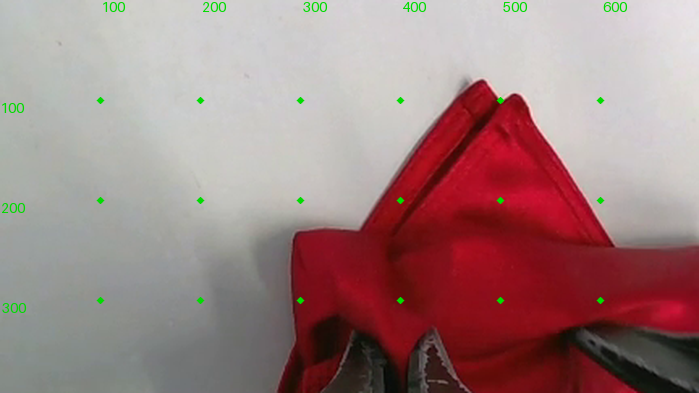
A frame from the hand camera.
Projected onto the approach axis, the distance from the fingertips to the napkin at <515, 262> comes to 2.9 cm.
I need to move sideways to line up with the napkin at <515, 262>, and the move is 3.4 cm to the right.
